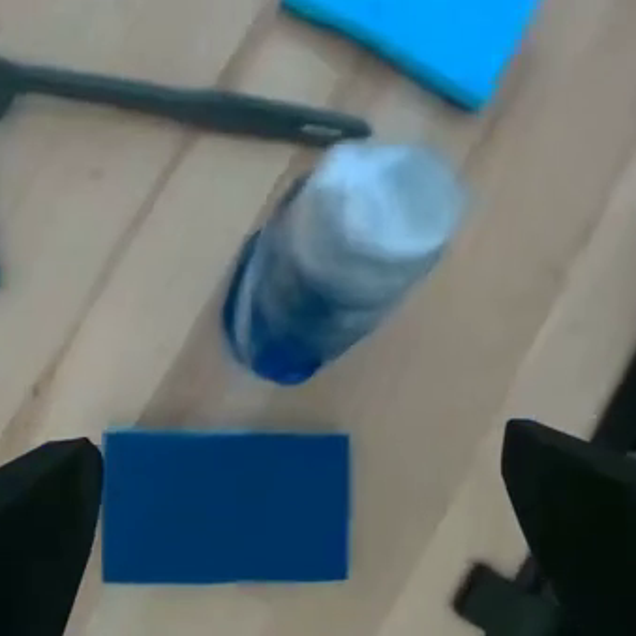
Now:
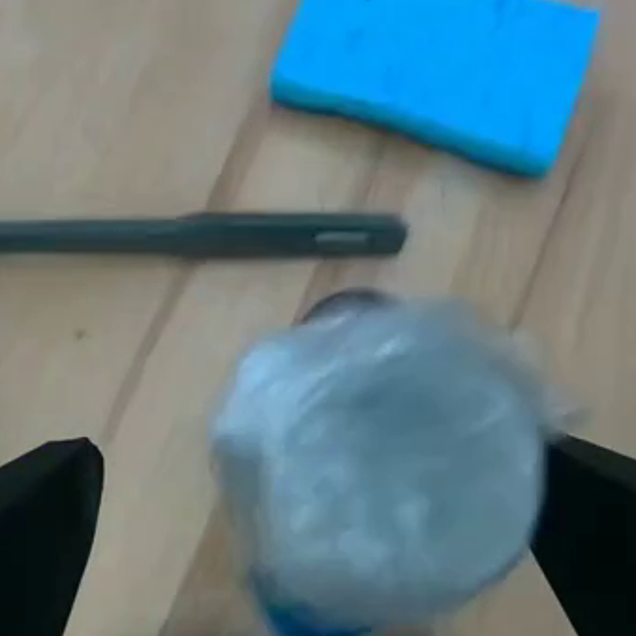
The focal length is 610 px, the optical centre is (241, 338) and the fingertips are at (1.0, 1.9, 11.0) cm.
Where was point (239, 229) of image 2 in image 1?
[240, 109]
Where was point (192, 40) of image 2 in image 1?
out of view
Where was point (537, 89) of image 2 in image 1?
[485, 38]
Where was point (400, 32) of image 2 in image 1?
out of view
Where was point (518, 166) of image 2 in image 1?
[458, 98]
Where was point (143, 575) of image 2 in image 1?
[132, 369]
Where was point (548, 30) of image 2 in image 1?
out of view
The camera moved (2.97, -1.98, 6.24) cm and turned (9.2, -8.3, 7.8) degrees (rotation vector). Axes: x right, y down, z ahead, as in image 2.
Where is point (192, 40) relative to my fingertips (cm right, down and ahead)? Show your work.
Match in image 1: out of view, so can't triangulate
Depth ≈ 24.4 cm
Right of the camera = (x − centre x) × depth ÷ focal length = (192 − 241) × 24.4 ÷ 610 = -2.0 cm
Down from the camera = (y − centre y) × depth ÷ focal length = (40 − 338) × 24.4 ÷ 610 = -11.9 cm
Offset = (right, down, depth) − fingertips = (-2.0, -11.9, 24.4) − (1.0, 1.9, 11.0) = (-3.0, -13.8, 13.4) cm
Between the fingers? no
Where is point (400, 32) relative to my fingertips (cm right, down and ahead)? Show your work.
Match in image 1: out of view, so can't triangulate
Depth ≈ 21.9 cm
Right of the camera = (x − centre x) × depth ÷ focal length = (400 − 241) × 21.9 ÷ 610 = 5.7 cm
Down from the camera = (y − centre y) × depth ÷ focal length = (32 − 338) × 21.9 ÷ 610 = -11.0 cm
Offset = (right, down, depth) − fingertips = (5.7, -11.0, 21.9) − (1.0, 1.9, 11.0) = (4.7, -12.9, 10.9) cm
Between the fingers? no
